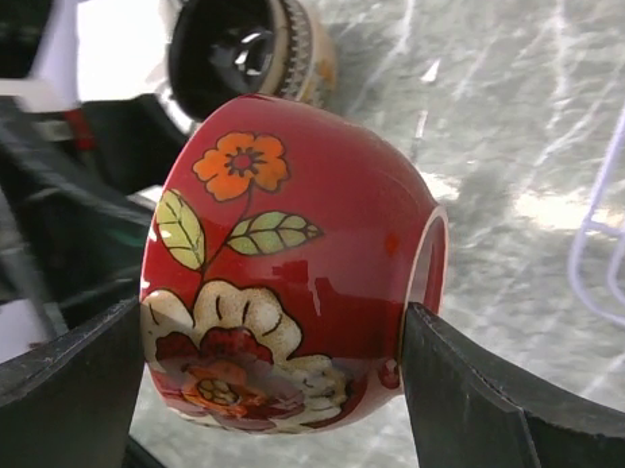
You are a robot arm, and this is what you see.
> If I'm looking through this camera, how far away is the surface at (172, 140)? No need to be exact.
11 inches
> Distance of the surface at (249, 224) from camera < 7 inches? Yes or no?
Yes
> Is the camera closer to the surface at (118, 354) than to the surface at (529, 35)? Yes or no?
Yes
> Say which is more distant from the camera: the surface at (4, 86) or the surface at (481, 420).
The surface at (4, 86)
> How distant is the surface at (529, 35) from the surface at (4, 86)? No need to be exact.
12 inches
> is the camera less than 20 inches away from the surface at (492, 88)
Yes or no?
Yes
